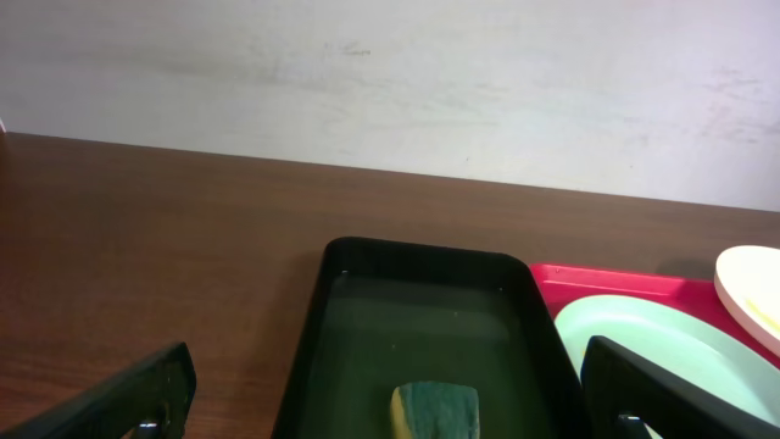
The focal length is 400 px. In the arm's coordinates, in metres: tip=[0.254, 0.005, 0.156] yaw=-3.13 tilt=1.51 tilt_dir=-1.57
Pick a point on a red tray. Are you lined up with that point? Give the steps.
Red tray: pixel (567, 282)
Where the gripper would land if lowered straight down: below the image
Error right in the image ≈ 0.205 m
Error up in the image ≈ 0.262 m
Image right, in the arm's axes = (cos(yaw), sin(yaw)) = (cos(-3.13), sin(-3.13)) = (-1.000, -0.012)
Image up, in the arm's axes = (-sin(yaw), cos(yaw)) = (0.012, -1.000)
Move = error right × image right + error up × image up = 0.205 × (-1.000, -0.012) + 0.262 × (0.012, -1.000) = (-0.202, -0.264) m
New position = tip + move = (0.254, 0.005) + (-0.202, -0.264) = (0.052, -0.259) m
Distance to move = √((-0.202)² + (-0.264)²) = 0.332 m
Lined up (within 0.02 m)? 0.332 ≥ 0.02, so no
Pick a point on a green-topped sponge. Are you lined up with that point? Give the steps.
Green-topped sponge: pixel (434, 407)
Where the gripper would land if lowered straight down: below the image
Error right in the image ≈ 0.044 m
Error up in the image ≈ 0.086 m
Image right, in the arm's axes = (cos(yaw), sin(yaw)) = (cos(-3.13), sin(-3.13)) = (-1.000, -0.012)
Image up, in the arm's axes = (-sin(yaw), cos(yaw)) = (0.012, -1.000)
Move = error right × image right + error up × image up = 0.044 × (-1.000, -0.012) + 0.086 × (0.012, -1.000) = (-0.043, -0.087) m
New position = tip + move = (0.254, 0.005) + (-0.043, -0.087) = (0.211, -0.082) m
Distance to move = √((-0.043)² + (-0.087)²) = 0.097 m
Lined up (within 0.02 m)? 0.097 ≥ 0.02, so no
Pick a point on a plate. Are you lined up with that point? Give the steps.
Plate: pixel (670, 337)
Where the gripper would land if lowered straight down: below the image
Error right in the image ≈ 0.273 m
Error up in the image ≈ 0.190 m
Image right, in the arm's axes = (cos(yaw), sin(yaw)) = (cos(-3.13), sin(-3.13)) = (-1.000, -0.012)
Image up, in the arm's axes = (-sin(yaw), cos(yaw)) = (0.012, -1.000)
Move = error right × image right + error up × image up = 0.273 × (-1.000, -0.012) + 0.190 × (0.012, -1.000) = (-0.271, -0.193) m
New position = tip + move = (0.254, 0.005) + (-0.271, -0.193) = (-0.017, -0.188) m
Distance to move = √((-0.271)² + (-0.193)²) = 0.333 m
Lined up (within 0.02 m)? 0.333 ≥ 0.02, so no
